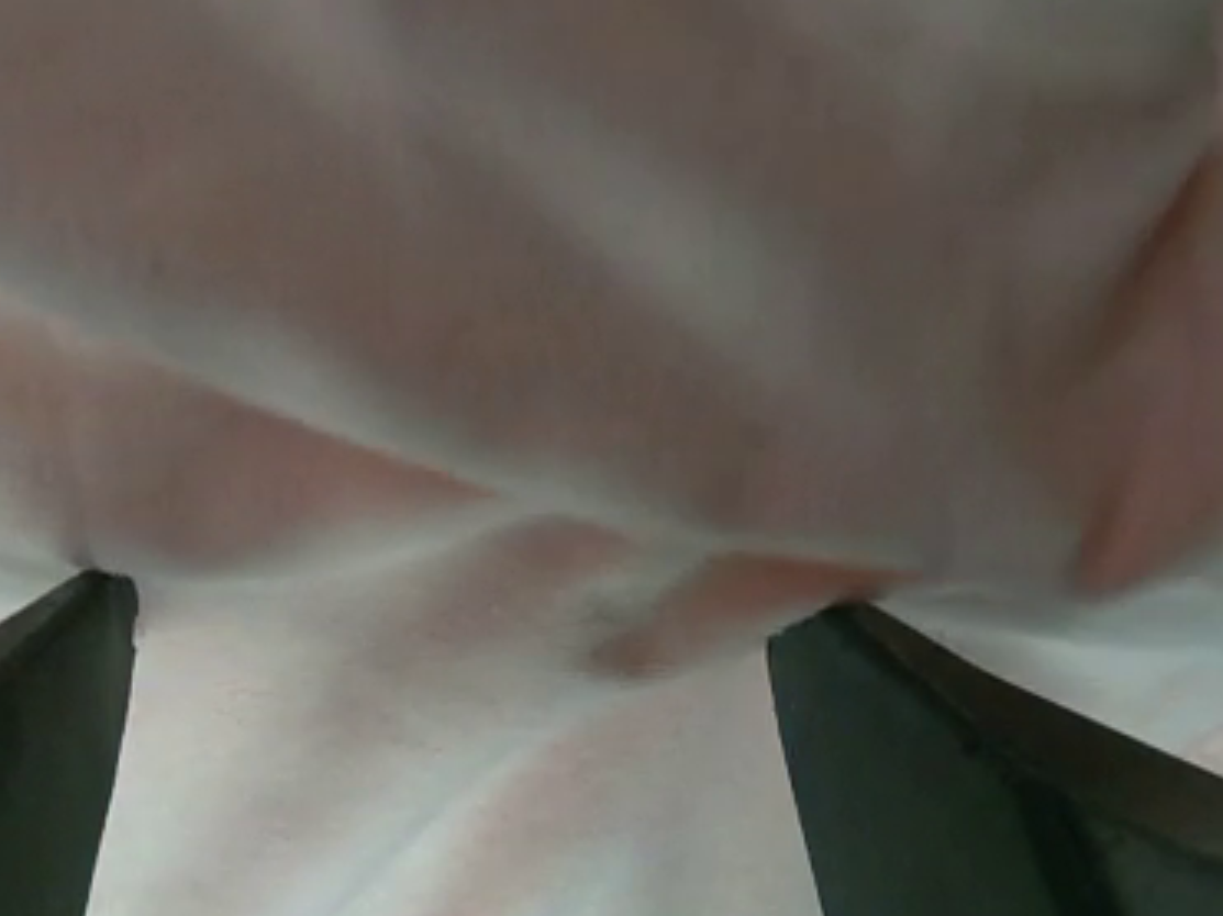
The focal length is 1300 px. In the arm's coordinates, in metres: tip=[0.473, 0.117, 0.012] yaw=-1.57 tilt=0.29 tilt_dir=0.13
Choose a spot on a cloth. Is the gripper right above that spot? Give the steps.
Cloth: pixel (519, 163)
Spot straight below the gripper: (446, 600)
Error right in the picture ≈ 0.008 m
Error up in the picture ≈ 0.055 m
Picture right, in the arm's axes = (cos(yaw), sin(yaw)) = (cos(-1.57), sin(-1.57)) = (0.001, -1.000)
Picture up, in the arm's axes = (-sin(yaw), cos(yaw)) = (1.000, 0.001)
Move = error right × picture right + error up × picture up = 0.008 × (0.001, -1.000) + 0.055 × (1.000, 0.001) = (0.055, -0.008) m
Target = tip + move = (0.473, 0.117) + (0.055, -0.008) = (0.528, 0.109) m
Distance to move = √(0.055² + (-0.008)²) = 0.056 m
Lined up (within 0.02 m)? 0.056 ≥ 0.02, so no
